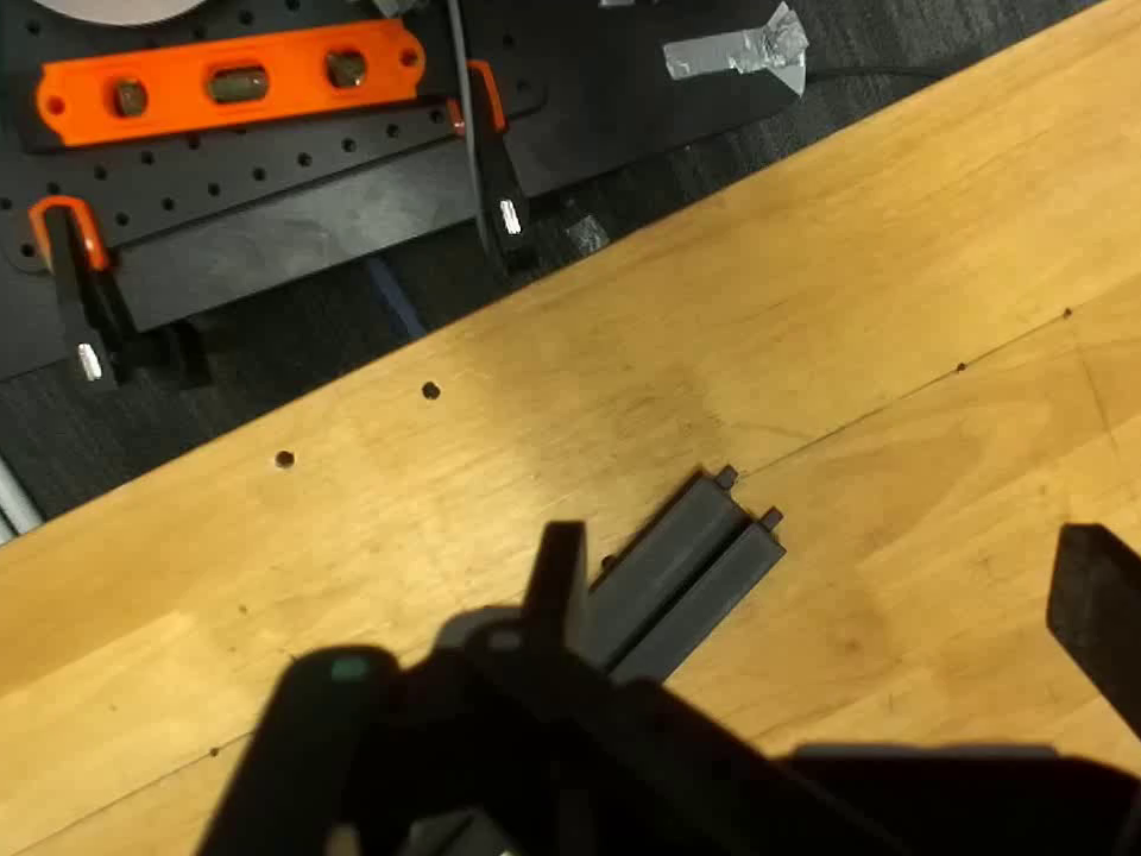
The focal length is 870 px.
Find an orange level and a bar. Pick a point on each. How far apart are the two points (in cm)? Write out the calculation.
Orange level: at (174, 89), depth ~ 45.9 cm
Bar: at (668, 578), depth ~ 47.5 cm
Difference in the image plane ~ 36.7 cm
Depth difference = 47.5 - 45.9 = 1.6 cm
Total distance = sqrt(difference in the image plane**2 + depth difference**2) = sqrt(36.7**2 + 1.6**2) = 36.7 cm
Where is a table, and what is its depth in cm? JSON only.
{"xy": [845, 238], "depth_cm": 45.9}
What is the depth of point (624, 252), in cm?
44.5
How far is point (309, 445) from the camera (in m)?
0.440
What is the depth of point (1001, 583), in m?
0.503
